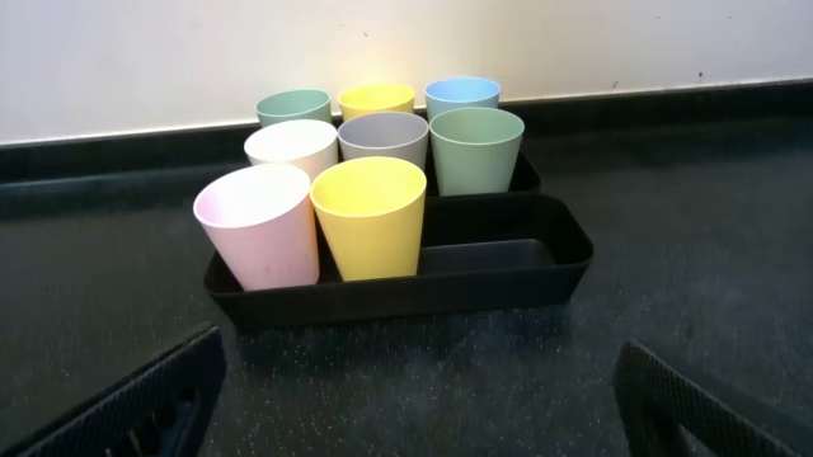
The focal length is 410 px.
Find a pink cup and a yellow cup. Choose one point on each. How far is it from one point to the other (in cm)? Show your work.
Pink cup: pixel (252, 208), depth ≈ 29.9 cm
Yellow cup: pixel (369, 191), depth ≈ 30.2 cm
Gap in the image plane ≈ 8.6 cm
Depth gap = 30.2 − 29.9 = 0.3 cm
Straight-line distance = √(gap in the image plane² + depth gap²) = √(8.6² + 0.3²) = 8.6 cm
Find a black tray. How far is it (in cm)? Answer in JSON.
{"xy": [506, 251], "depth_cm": 33.3}
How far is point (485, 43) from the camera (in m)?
0.436
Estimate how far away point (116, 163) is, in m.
0.501
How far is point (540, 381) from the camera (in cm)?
24.2
